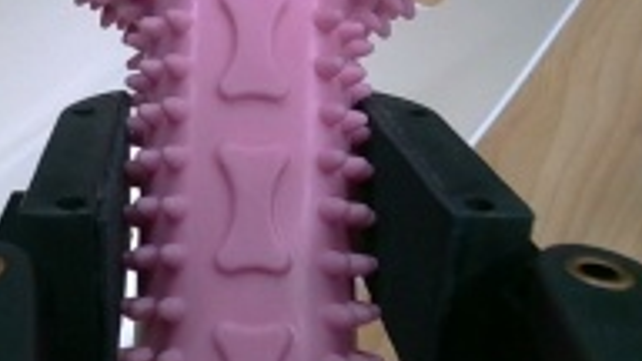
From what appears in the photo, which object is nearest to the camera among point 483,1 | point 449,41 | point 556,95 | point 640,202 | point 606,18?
point 483,1

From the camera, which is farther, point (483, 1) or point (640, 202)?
point (640, 202)

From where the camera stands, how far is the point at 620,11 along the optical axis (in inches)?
19.09

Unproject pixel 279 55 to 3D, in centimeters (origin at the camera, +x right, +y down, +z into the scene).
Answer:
(-0.5, -1.4, 7.9)

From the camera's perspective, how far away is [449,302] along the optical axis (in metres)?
0.078

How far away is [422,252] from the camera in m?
0.081

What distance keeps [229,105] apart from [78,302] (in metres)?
0.026

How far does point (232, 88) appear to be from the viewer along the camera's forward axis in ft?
0.253

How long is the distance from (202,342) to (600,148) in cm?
38.2

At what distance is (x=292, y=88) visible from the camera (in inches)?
3.12

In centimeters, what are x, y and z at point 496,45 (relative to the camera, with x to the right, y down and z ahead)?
(6.7, -5.4, 29.9)

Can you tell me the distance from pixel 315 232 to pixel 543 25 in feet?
0.709

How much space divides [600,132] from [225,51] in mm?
380

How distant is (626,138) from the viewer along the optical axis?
427 mm

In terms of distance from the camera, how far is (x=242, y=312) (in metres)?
0.073

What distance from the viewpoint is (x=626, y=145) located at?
424mm

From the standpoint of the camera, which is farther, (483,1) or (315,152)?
(483,1)

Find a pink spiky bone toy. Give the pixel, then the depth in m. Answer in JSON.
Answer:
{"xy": [262, 125], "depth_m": 0.078}
